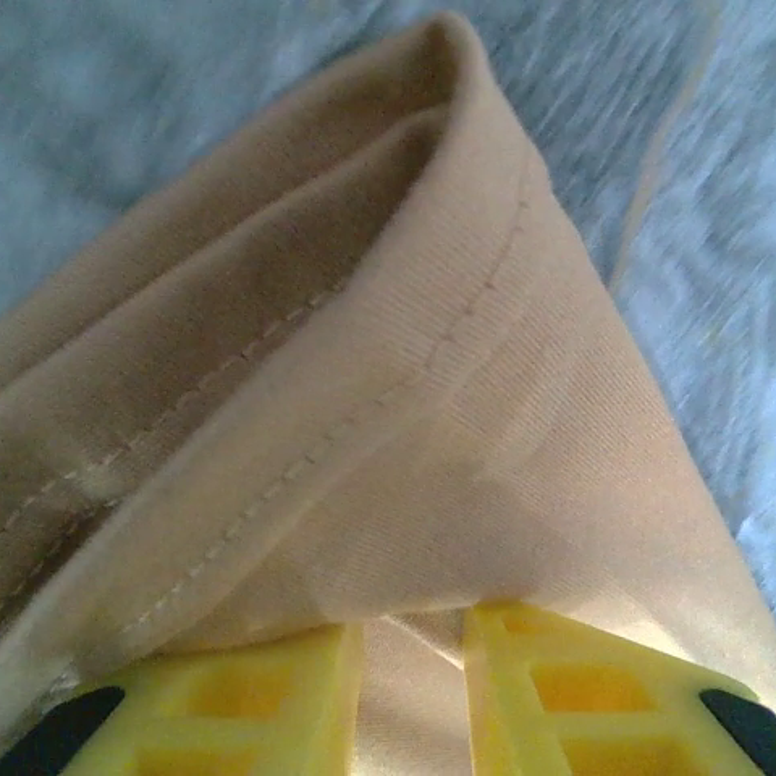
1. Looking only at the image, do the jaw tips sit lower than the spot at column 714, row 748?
No.
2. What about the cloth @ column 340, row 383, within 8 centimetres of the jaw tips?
Yes.
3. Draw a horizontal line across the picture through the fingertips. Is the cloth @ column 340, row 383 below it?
No.
